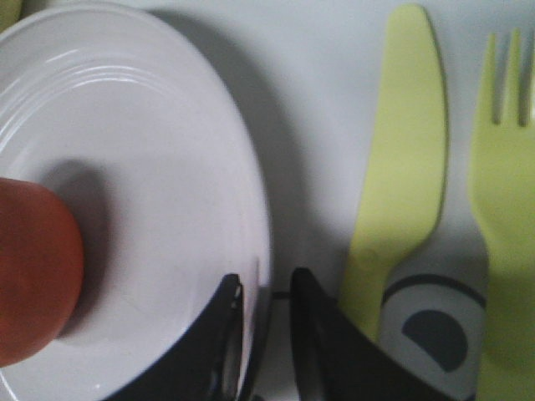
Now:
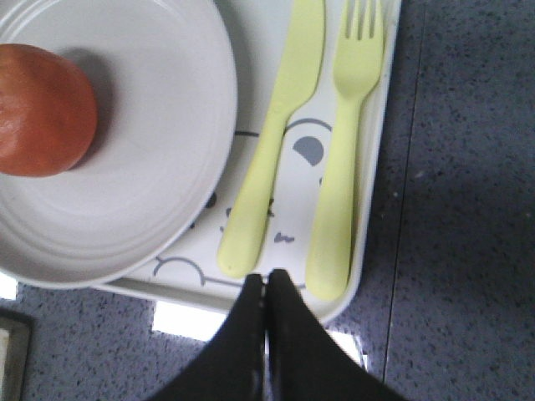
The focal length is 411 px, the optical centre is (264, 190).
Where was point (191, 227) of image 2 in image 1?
out of view
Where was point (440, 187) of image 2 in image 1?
out of view
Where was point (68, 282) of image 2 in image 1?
out of view
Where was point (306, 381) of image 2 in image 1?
on the gripper
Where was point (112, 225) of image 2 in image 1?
out of view
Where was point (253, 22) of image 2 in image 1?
[311, 104]
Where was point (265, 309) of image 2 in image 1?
on the gripper
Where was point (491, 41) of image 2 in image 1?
out of view
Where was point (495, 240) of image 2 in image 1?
out of view
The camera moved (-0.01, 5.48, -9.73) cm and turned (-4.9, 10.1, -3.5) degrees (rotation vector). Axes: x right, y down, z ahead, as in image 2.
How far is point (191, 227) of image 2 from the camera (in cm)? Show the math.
Match in image 1: out of view, so can't triangulate
Depth by eye ≈ 23.4 cm
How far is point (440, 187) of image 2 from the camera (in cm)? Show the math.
Match in image 1: out of view, so can't triangulate
Depth by eye ≈ 20.9 cm
